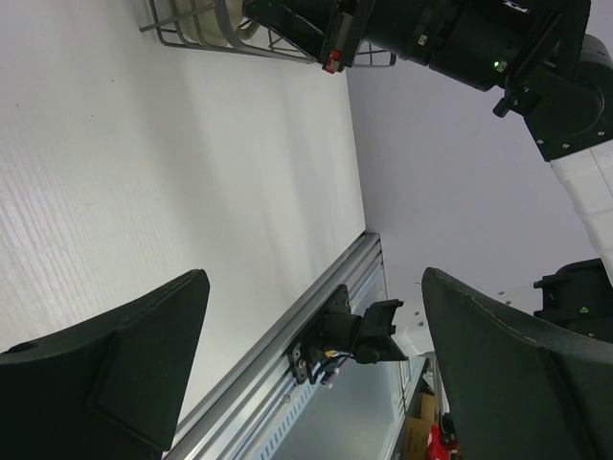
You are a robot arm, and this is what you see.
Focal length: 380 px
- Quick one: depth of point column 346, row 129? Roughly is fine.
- 70 centimeters.
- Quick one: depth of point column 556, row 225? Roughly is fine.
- 68 centimeters.
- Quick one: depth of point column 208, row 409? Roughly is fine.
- 42 centimeters.
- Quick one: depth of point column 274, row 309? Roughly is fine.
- 52 centimeters.
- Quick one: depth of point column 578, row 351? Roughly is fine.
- 7 centimeters.
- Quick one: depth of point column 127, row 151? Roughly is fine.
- 32 centimeters.
